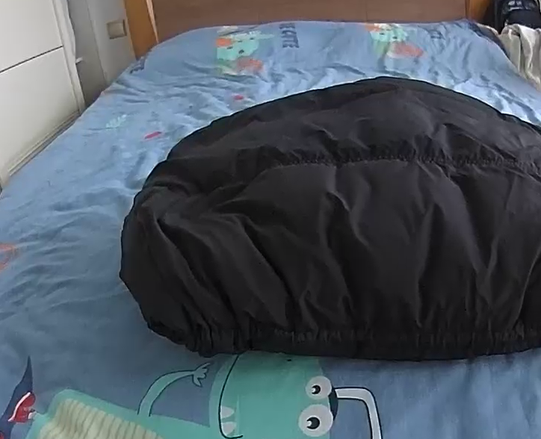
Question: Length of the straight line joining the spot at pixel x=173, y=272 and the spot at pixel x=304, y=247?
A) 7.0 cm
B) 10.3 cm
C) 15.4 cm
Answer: B

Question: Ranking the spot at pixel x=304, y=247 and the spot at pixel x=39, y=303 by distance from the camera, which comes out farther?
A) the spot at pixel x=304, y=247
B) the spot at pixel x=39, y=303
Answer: B

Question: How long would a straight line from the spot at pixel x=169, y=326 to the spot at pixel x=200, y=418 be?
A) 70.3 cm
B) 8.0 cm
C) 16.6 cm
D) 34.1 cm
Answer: B

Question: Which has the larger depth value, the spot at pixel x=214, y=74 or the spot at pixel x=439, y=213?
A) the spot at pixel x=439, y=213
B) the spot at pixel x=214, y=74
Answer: B

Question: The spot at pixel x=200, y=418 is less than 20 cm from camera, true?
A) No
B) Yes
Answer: A

